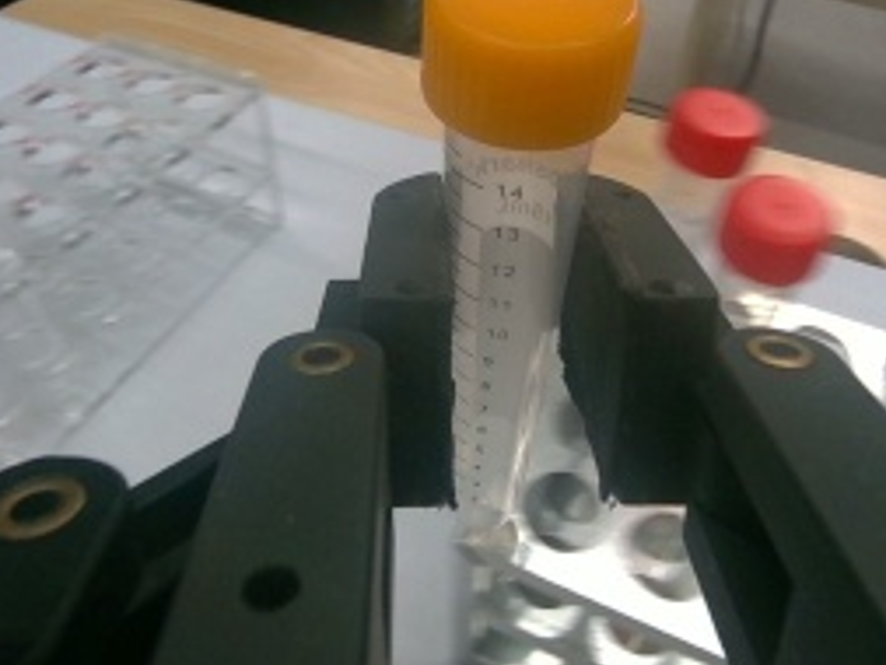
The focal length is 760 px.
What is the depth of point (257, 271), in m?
0.313
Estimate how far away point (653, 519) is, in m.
0.160
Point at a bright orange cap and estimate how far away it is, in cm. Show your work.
Pixel: (530, 33)
Edge pixels: (425, 47), (635, 47)
Size in the image = 635 - 425 = 210 px
True size ≈ 1.9 cm
Depth = focal length · true size / size in the image = 760 · 1.9 / 210 = 6.9 cm
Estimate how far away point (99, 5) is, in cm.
52.9
